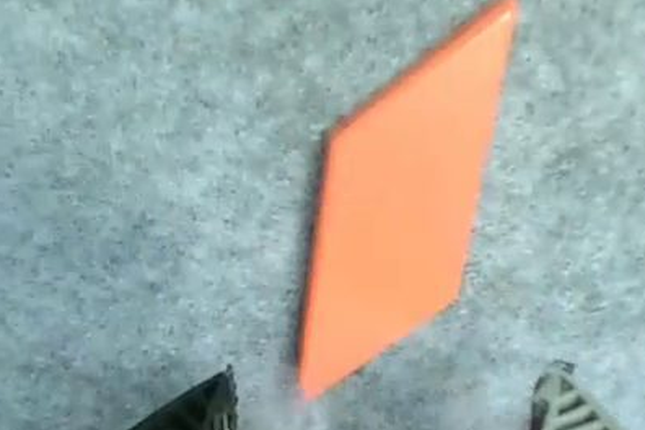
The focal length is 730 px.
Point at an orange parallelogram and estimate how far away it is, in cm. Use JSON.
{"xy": [406, 158], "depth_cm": 12.1}
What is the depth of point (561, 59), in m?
0.12
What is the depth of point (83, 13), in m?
0.12
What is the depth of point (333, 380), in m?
0.14
